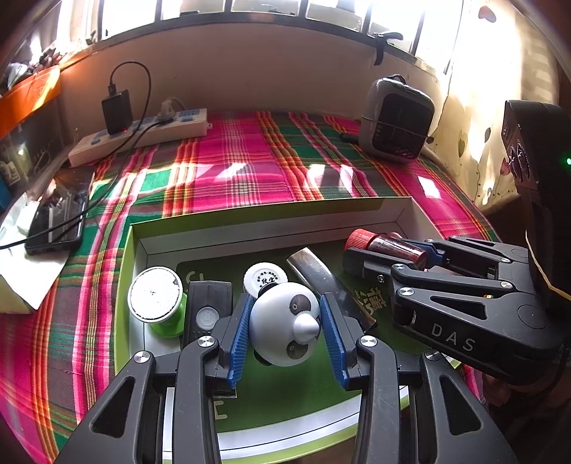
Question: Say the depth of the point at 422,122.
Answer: ~257 mm

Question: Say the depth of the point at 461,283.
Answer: ~77 mm

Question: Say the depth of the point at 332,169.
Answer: ~260 mm

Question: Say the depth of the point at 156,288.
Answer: ~102 mm

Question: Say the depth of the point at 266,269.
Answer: ~136 mm

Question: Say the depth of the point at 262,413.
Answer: ~95 mm

